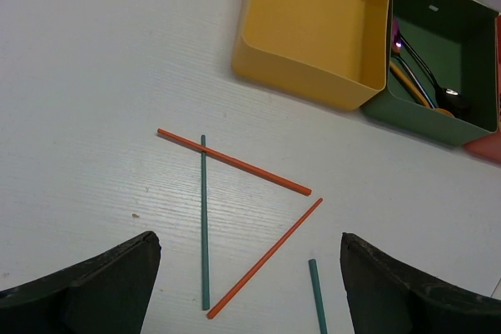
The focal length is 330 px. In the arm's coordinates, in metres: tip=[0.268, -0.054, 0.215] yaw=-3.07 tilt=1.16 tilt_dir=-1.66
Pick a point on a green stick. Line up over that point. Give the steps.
Green stick: at (204, 233)
Where the gripper would land: (188, 264)
Error right in the picture ≈ 0.014 m
Error up in the picture ≈ 0.033 m
Picture right, in the arm's axes = (cos(yaw), sin(yaw)) = (cos(-3.07), sin(-3.07)) = (-0.997, -0.072)
Picture up, in the arm's axes = (-sin(yaw), cos(yaw)) = (0.072, -0.997)
Move = error right * picture right + error up * picture up = 0.014 * (-0.997, -0.072) + 0.033 * (0.072, -0.997) = (-0.012, -0.034) m
New position = tip + move = (0.268, -0.054) + (-0.012, -0.034) = (0.256, -0.088) m
Length of the move = sqrt((-0.012)^2 + (-0.034)^2) = 0.036 m
Lined up before the move (within 0.02 m)? 0.036 >= 0.02, so no
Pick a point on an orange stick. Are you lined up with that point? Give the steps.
Orange stick: at (235, 161)
Where the gripper would land: (188, 264)
Error right in the picture ≈ 0.045 m
Error up in the picture ≈ 0.117 m
Picture right, in the arm's axes = (cos(yaw), sin(yaw)) = (cos(-3.07), sin(-3.07)) = (-0.997, -0.072)
Picture up, in the arm's axes = (-sin(yaw), cos(yaw)) = (0.072, -0.997)
Move = error right * picture right + error up * picture up = 0.045 * (-0.997, -0.072) + 0.117 * (0.072, -0.997) = (-0.036, -0.120) m
New position = tip + move = (0.268, -0.054) + (-0.036, -0.120) = (0.232, -0.174) m
Length of the move = sqrt((-0.036)^2 + (-0.120)^2) = 0.125 m
Lined up (within 0.02 m)? 0.125 >= 0.02, so no
